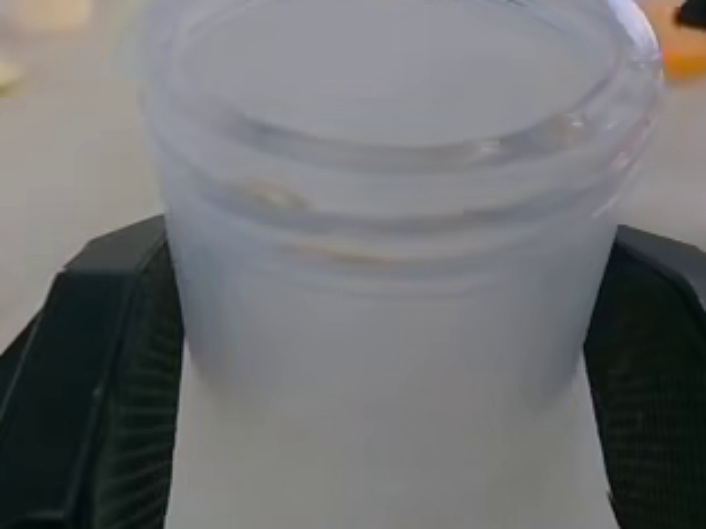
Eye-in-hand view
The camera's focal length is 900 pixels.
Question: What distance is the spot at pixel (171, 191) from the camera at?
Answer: I'd estimate 81 millimeters.

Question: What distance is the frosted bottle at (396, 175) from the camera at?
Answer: I'd estimate 70 millimeters.

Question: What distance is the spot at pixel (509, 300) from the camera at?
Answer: I'd estimate 79 millimeters.

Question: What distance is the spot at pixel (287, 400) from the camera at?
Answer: I'd estimate 88 millimeters.

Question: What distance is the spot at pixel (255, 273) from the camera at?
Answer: I'd estimate 78 millimeters.

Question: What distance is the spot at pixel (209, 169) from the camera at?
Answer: I'd estimate 75 millimeters.

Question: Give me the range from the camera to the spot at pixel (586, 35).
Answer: I'd say 90 millimeters.

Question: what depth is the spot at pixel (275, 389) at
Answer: Close to 87 millimeters.

